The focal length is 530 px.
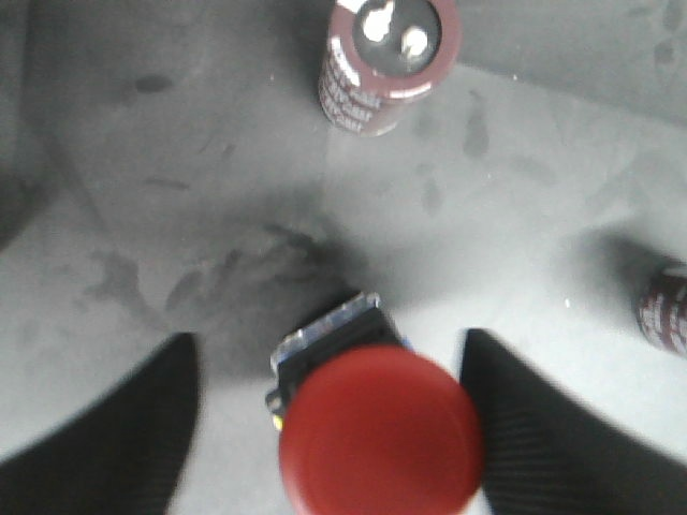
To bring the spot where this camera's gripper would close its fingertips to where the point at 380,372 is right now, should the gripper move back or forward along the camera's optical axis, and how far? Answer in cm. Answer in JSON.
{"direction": "back", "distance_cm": 1.8}

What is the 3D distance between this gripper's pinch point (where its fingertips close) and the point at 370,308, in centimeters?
4.2

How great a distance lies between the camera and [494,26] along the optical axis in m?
0.183

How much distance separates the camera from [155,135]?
0.576 ft

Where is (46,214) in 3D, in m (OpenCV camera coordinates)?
(-0.092, -0.007, 0.173)

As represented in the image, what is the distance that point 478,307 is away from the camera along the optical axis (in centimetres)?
18.3

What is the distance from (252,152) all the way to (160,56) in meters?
0.043

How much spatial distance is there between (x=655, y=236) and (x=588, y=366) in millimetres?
51

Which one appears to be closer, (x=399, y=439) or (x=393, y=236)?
(x=399, y=439)

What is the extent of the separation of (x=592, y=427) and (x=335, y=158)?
0.392ft

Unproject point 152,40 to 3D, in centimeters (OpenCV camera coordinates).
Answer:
(-5.8, -6.4, 17.5)

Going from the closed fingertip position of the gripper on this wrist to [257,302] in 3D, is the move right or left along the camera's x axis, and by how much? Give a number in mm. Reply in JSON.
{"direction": "left", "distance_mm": 25}

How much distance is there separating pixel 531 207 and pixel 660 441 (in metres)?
0.095

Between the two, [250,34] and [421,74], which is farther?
[250,34]

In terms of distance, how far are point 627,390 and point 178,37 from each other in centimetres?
19.5

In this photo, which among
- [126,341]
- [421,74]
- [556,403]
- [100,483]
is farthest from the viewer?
[126,341]

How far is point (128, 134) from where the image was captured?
0.574 feet

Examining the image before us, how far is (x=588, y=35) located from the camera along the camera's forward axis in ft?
0.610

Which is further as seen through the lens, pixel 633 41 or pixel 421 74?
pixel 633 41

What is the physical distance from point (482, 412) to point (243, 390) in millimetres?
97

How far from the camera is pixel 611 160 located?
186 mm

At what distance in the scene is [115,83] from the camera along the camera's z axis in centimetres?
17.4

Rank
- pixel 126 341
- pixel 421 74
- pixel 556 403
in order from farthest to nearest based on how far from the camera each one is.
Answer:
1. pixel 126 341
2. pixel 421 74
3. pixel 556 403

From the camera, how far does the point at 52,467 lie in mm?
68

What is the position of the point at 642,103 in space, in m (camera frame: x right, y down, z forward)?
(0.109, -0.046, 0.187)

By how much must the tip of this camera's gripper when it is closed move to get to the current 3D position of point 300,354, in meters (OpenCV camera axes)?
(-0.009, 0.004, 0.031)

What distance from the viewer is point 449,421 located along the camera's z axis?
101 millimetres
